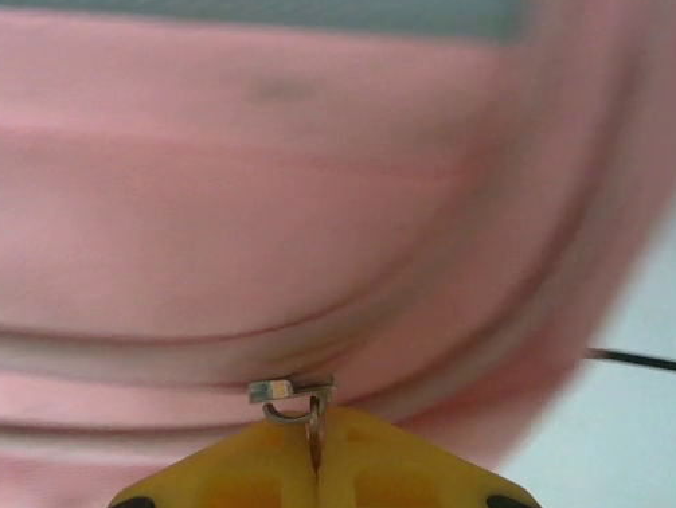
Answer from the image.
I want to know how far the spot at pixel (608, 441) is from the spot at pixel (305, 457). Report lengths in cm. about 15.8 centimetres
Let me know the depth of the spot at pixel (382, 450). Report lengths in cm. about 7.5 centimetres
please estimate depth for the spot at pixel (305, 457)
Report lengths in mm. about 74 millimetres
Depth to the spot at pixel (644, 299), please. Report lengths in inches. about 7.4 inches
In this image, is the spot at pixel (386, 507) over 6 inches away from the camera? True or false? false
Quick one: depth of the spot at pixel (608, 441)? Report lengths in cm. about 19.1 centimetres
